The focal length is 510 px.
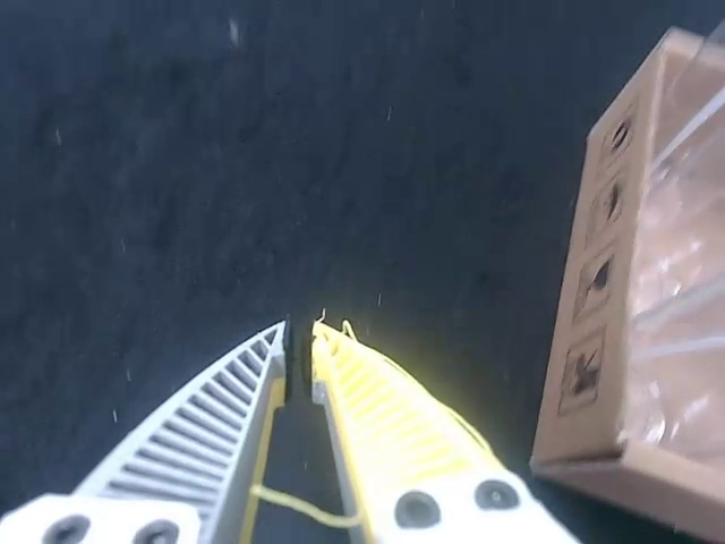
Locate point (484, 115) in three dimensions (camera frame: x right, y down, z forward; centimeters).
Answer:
(6.2, -7.0, 23.9)

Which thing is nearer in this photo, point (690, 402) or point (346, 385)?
point (346, 385)

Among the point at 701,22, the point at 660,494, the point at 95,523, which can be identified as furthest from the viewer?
the point at 701,22

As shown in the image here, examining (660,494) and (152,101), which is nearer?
(660,494)

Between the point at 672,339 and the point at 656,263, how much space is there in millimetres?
32

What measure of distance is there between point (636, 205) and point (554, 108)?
9.9 cm

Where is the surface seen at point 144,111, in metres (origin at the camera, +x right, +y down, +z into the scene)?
(-0.089, -0.067, 0.224)

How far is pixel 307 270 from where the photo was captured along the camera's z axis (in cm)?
19.7

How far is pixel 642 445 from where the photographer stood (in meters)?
0.125

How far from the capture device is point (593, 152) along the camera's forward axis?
222 mm

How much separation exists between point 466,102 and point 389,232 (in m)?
0.081

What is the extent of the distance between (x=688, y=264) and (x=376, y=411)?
0.176 metres

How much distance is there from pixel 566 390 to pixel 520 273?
0.054 m

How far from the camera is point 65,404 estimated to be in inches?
6.61

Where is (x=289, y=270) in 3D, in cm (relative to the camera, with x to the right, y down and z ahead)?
(-2.3, 0.2, 19.6)

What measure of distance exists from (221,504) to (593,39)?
0.283 m

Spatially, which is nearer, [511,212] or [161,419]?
[161,419]

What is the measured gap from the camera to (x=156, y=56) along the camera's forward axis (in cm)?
23.8

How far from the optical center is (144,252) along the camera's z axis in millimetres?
194

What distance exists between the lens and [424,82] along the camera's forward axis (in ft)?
0.802

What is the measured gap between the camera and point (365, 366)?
11.3 cm

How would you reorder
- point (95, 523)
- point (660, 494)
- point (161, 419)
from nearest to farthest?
1. point (95, 523)
2. point (161, 419)
3. point (660, 494)

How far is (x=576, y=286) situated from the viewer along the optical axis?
0.188 m
